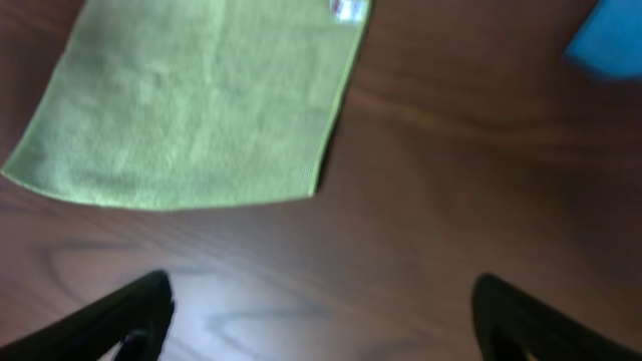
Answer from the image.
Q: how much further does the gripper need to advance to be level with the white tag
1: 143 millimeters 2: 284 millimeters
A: 2: 284 millimeters
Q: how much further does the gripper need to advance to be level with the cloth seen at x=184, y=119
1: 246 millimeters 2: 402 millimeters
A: 1: 246 millimeters
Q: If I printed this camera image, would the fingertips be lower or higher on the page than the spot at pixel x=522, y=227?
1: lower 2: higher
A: 1: lower
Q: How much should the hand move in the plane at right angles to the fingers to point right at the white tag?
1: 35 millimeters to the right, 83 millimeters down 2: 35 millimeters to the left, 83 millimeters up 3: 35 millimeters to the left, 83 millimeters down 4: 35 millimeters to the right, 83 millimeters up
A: 4: 35 millimeters to the right, 83 millimeters up
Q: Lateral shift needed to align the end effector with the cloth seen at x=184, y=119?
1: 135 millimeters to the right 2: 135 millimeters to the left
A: 2: 135 millimeters to the left
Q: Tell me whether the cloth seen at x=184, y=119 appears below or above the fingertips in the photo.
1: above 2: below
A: 1: above
